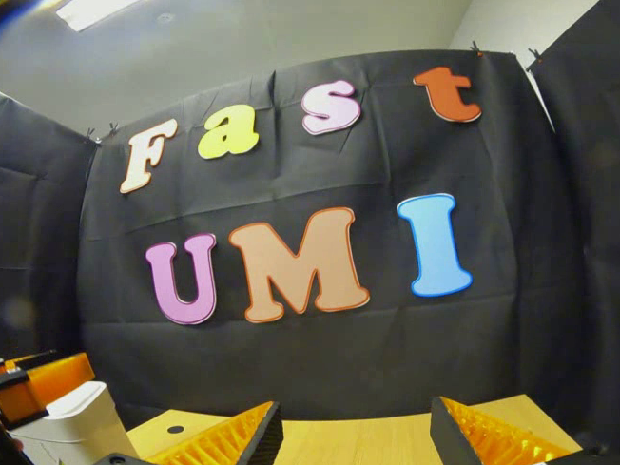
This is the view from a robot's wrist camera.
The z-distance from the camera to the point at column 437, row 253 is 0.76 metres.
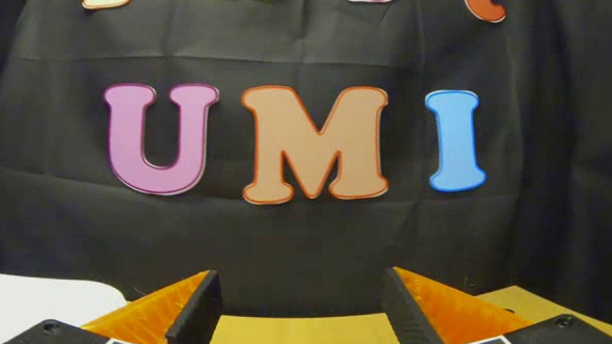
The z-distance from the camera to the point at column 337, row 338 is 0.58 metres.
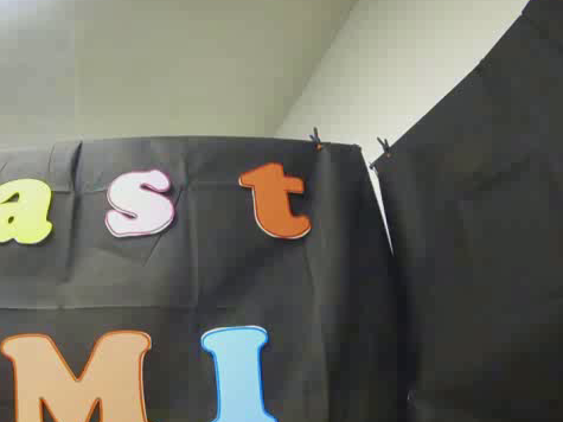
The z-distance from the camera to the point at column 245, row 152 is 1.25 metres.
